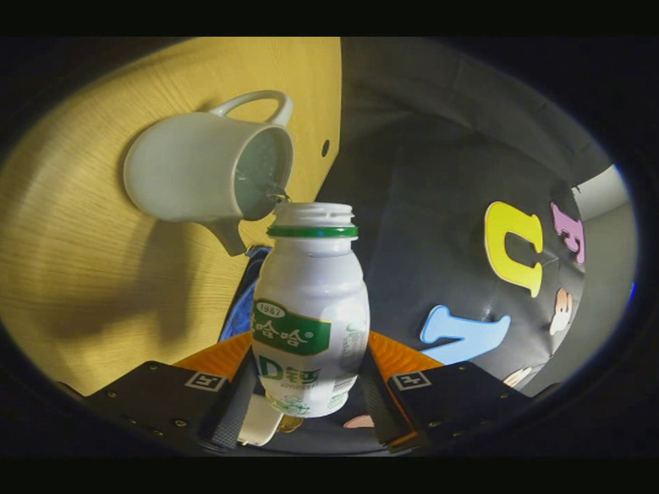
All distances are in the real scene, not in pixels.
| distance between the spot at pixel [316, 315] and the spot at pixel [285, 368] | 4 cm. |
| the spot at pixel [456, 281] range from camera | 44 cm. |
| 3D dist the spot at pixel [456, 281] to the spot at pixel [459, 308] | 8 cm. |
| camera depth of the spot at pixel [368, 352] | 11 cm. |
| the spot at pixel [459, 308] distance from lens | 42 cm. |
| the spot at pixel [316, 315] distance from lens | 8 cm. |
